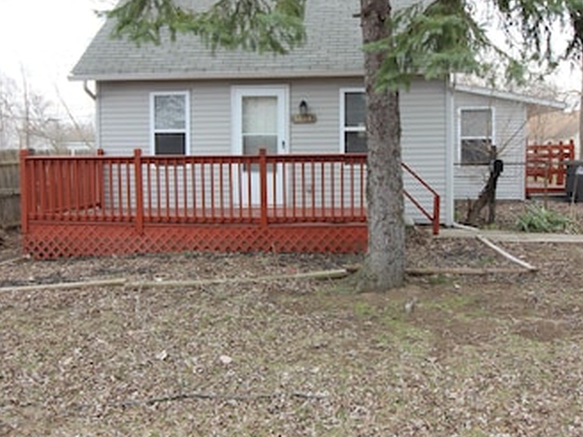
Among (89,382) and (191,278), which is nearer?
(89,382)

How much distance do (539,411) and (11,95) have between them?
49235mm

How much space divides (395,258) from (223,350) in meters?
2.00

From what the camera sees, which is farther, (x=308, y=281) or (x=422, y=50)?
(x=308, y=281)

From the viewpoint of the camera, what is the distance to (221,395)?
3643mm

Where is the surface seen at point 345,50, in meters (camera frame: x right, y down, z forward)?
(0.85, -2.64, 9.70)

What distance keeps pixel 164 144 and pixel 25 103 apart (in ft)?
122

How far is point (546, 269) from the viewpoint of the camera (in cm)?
660

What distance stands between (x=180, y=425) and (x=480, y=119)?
996 centimetres

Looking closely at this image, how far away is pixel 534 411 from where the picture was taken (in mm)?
3349

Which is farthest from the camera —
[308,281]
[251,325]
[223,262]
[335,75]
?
[335,75]

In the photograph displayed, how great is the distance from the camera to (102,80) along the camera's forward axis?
32.2 feet

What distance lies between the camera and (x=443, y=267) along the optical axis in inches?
260

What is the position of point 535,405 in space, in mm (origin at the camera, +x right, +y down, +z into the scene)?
(1312, 1001, 3405)

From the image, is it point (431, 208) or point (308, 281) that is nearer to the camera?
point (308, 281)

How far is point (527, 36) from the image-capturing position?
564cm

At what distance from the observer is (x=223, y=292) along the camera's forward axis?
5.85 meters

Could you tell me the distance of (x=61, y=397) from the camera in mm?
3699

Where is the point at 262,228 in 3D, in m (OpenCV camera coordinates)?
(-0.36, 0.11, 7.82)

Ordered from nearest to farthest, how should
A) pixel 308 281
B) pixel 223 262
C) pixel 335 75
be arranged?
1. pixel 308 281
2. pixel 223 262
3. pixel 335 75

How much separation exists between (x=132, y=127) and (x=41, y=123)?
37.2m

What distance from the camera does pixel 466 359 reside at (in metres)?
4.08

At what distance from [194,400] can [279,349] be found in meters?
0.90
